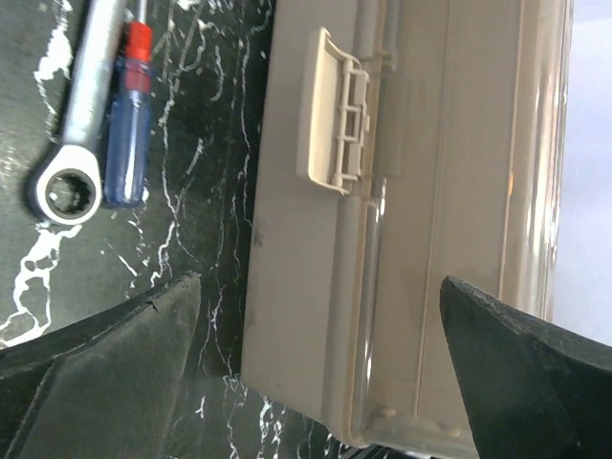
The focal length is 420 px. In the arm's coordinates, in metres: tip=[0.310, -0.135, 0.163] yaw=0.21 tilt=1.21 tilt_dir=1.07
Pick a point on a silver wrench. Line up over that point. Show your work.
Silver wrench: at (68, 191)
Going straight down, the gripper lands at: (82, 253)
Error right in the image ≈ -0.005 m
Error up in the image ≈ 0.033 m
Image right, in the arm's axes = (cos(yaw), sin(yaw)) = (cos(0.21), sin(0.21)) = (0.978, 0.208)
Image up, in the arm's axes = (-sin(yaw), cos(yaw)) = (-0.208, 0.978)
Move = error right · image right + error up · image up = -0.005 · (0.978, 0.208) + 0.033 · (-0.208, 0.978) = (-0.012, 0.031) m
New position = tip + move = (0.310, -0.135) + (-0.012, 0.031) = (0.298, -0.104) m
Length of the move = √((-0.012)² + 0.031²) = 0.033 m
Lined up already (within 0.02 m)? 0.033 ≥ 0.02, so no
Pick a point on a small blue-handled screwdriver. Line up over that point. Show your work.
Small blue-handled screwdriver: at (127, 148)
Going straight down, the gripper lands at: (82, 253)
Error right in the image ≈ 0.019 m
Error up in the image ≈ 0.057 m
Image right, in the arm's axes = (cos(yaw), sin(yaw)) = (cos(0.21), sin(0.21)) = (0.978, 0.208)
Image up, in the arm's axes = (-sin(yaw), cos(yaw)) = (-0.208, 0.978)
Move = error right · image right + error up · image up = 0.019 · (0.978, 0.208) + 0.057 · (-0.208, 0.978) = (0.007, 0.060) m
New position = tip + move = (0.310, -0.135) + (0.007, 0.060) = (0.317, -0.075) m
Length of the move = √(0.007² + 0.060²) = 0.060 m
Lined up already (within 0.02 m)? 0.060 ≥ 0.02, so no
